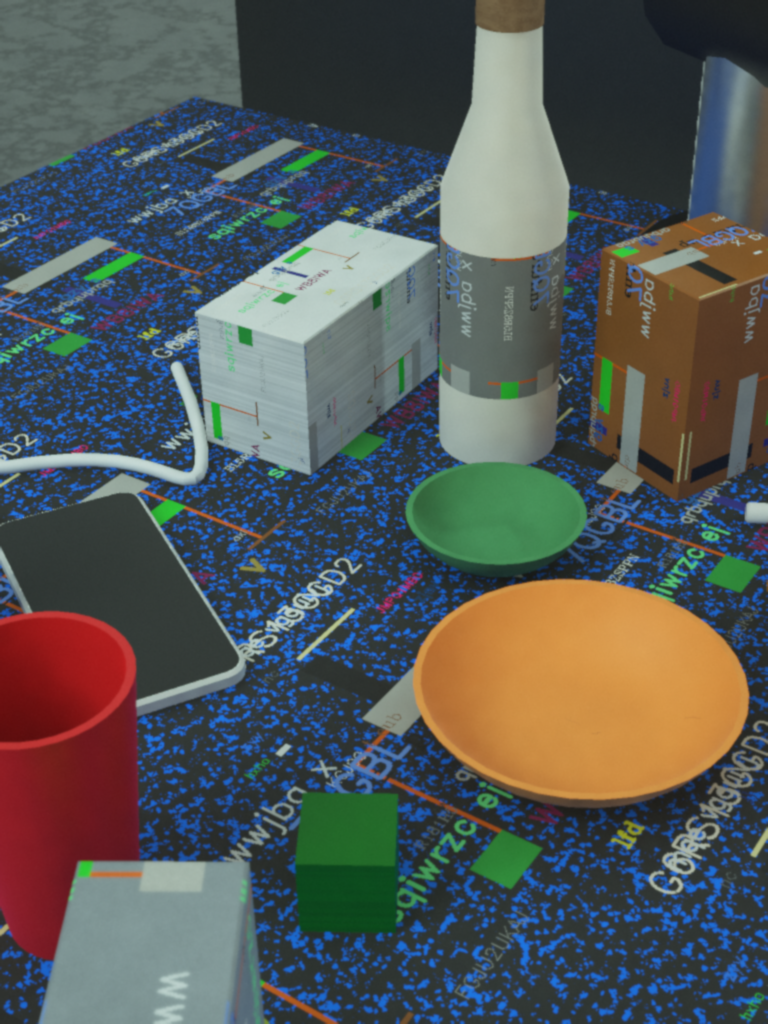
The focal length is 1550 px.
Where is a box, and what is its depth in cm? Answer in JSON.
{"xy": [318, 344], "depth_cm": 74.3}
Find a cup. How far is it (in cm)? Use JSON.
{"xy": [66, 772], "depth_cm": 47.1}
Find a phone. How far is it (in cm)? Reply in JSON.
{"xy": [124, 591], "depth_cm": 68.5}
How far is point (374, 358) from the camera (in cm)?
79.5
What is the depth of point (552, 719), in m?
0.618
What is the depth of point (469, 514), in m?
0.735
